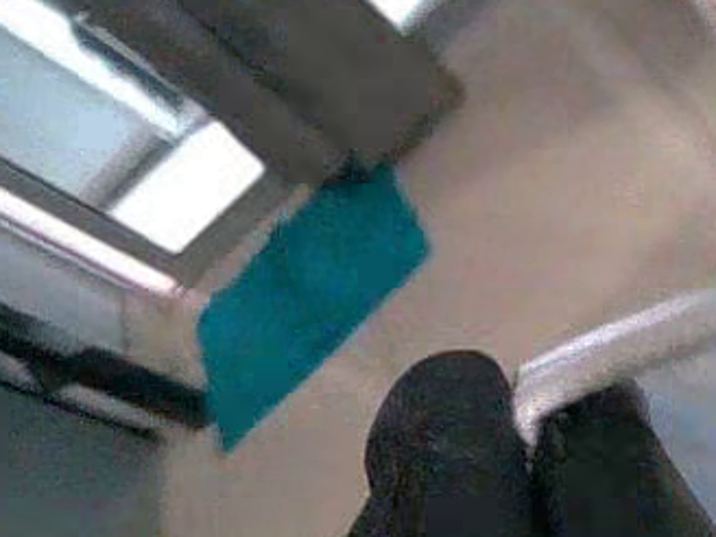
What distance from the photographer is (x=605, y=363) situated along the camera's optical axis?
0.083 m

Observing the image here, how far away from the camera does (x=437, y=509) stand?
0.214 feet

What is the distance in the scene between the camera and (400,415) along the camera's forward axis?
0.253ft

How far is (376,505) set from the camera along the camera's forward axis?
7.1 cm

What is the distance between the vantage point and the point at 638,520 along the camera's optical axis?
0.208 feet

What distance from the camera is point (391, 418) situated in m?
0.079

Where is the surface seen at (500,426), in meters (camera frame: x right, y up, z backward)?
(0.012, -0.013, -0.074)

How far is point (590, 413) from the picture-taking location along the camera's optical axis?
0.250 feet

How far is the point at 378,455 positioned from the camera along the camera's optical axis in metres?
0.078

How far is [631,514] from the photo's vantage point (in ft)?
0.210
